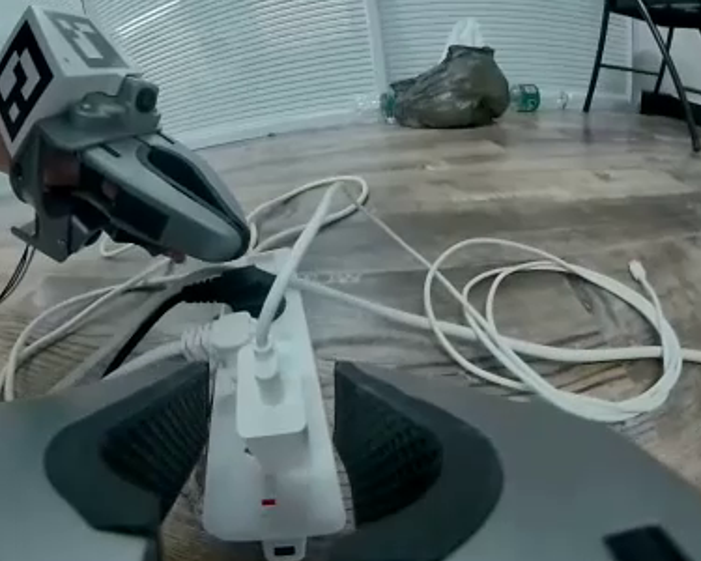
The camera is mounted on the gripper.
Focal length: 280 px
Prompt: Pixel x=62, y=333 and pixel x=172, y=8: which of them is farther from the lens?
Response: Pixel x=172, y=8

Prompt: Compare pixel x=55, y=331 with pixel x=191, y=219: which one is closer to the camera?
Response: Pixel x=191, y=219

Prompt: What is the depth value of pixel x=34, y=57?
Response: 5.2 cm

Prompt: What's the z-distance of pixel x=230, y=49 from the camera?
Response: 69.7 cm

